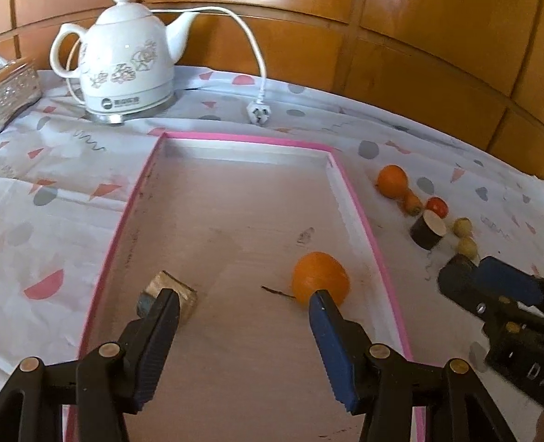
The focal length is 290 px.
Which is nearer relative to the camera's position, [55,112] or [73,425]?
[73,425]

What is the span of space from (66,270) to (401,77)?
568 millimetres

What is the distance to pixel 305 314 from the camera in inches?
7.49

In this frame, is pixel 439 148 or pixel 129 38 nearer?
pixel 129 38

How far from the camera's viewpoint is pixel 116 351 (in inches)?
2.68

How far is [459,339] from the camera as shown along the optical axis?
0.642 ft

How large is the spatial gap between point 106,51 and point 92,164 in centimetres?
16.0

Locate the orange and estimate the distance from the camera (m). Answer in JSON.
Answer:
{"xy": [320, 276], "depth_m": 0.175}

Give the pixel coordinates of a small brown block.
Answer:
(162, 282)

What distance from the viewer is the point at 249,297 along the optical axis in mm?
192

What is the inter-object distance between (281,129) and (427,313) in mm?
279

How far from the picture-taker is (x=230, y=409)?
0.136 meters

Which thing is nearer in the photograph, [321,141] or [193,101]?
[321,141]

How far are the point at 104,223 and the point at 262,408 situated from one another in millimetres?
194

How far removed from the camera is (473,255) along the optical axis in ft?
0.876

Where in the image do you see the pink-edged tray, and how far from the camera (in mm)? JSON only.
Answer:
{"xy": [353, 203], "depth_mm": 249}

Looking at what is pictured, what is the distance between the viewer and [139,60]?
302 mm

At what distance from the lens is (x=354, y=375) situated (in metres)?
0.070

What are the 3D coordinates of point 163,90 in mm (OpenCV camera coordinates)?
(-158, -195, 369)

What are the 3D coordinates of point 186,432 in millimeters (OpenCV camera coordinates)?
(-43, 117, 120)

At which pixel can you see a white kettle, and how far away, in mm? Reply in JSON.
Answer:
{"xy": [125, 67], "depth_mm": 296}
